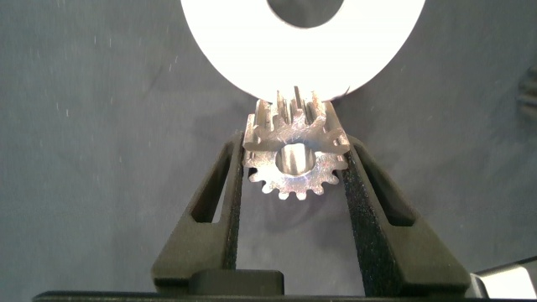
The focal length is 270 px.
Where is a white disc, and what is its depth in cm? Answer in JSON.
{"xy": [252, 50], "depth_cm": 16.1}
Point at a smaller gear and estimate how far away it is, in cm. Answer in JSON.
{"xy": [289, 135], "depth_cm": 10.0}
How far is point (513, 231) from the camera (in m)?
0.245
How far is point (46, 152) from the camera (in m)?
0.183
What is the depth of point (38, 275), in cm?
22.8
